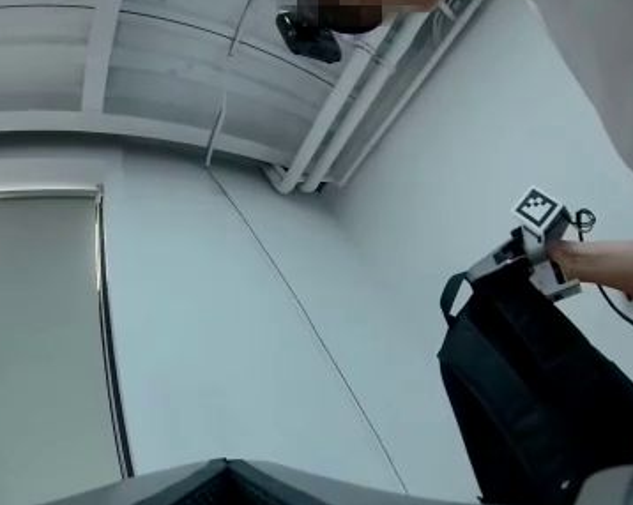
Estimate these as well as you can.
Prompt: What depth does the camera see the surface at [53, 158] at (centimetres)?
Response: 94.7

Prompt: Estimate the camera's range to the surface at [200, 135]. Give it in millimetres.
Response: 1463

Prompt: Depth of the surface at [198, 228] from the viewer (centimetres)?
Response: 115.7

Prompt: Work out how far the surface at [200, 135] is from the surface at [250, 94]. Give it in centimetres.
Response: 41.5

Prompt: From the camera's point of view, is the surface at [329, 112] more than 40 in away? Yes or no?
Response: Yes

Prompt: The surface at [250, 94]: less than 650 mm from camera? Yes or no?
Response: No

